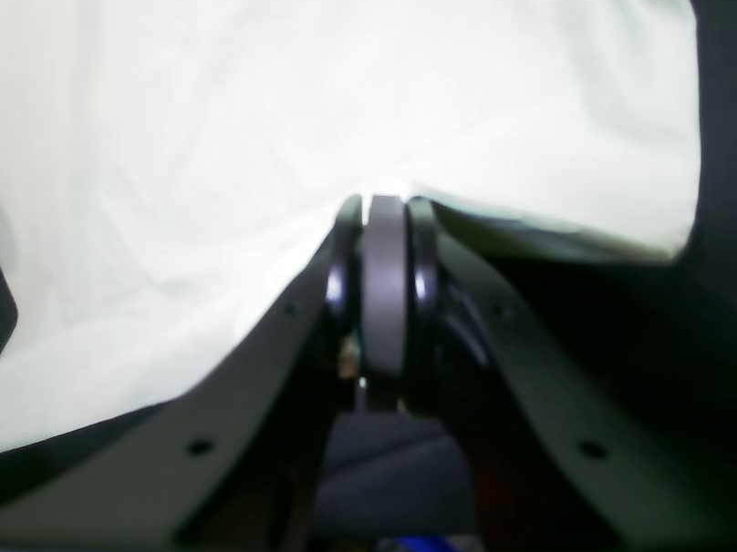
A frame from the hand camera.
### Checking: how far is pixel (644,89) from my camera right now?
172 millimetres

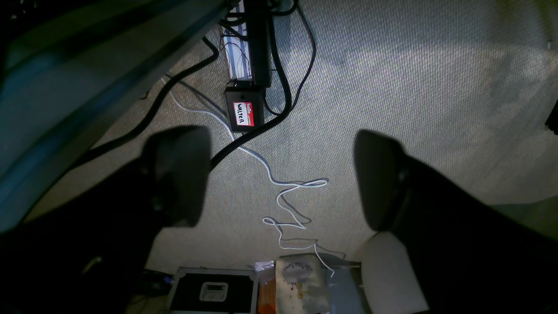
### Checking: how far is pixel (492,39) from my camera right now?
292 millimetres

